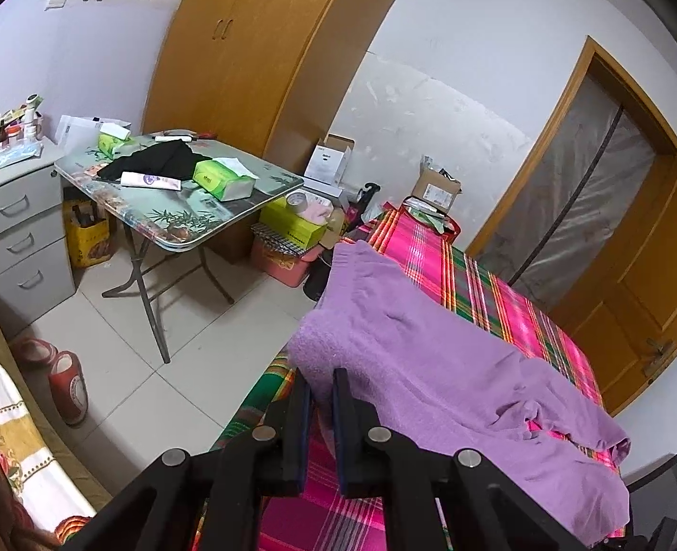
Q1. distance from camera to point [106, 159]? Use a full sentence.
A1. Point [106, 159] appears at a camera distance of 57.6 cm.

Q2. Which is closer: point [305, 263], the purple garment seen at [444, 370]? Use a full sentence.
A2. Of point [305, 263] and the purple garment seen at [444, 370], the one in front from the camera's view is the purple garment seen at [444, 370].

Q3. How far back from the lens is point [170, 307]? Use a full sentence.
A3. Along the camera's viewing axis, point [170, 307] is 99.7 cm out.

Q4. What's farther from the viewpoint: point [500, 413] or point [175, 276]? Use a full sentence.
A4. Of the two, point [500, 413] and point [175, 276], the farther is point [175, 276].

